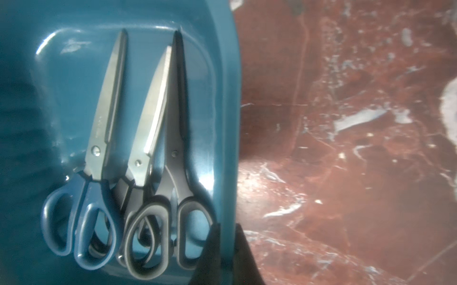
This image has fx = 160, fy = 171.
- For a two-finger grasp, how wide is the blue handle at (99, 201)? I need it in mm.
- 34 millimetres
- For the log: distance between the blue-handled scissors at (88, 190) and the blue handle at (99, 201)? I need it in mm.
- 12 millimetres
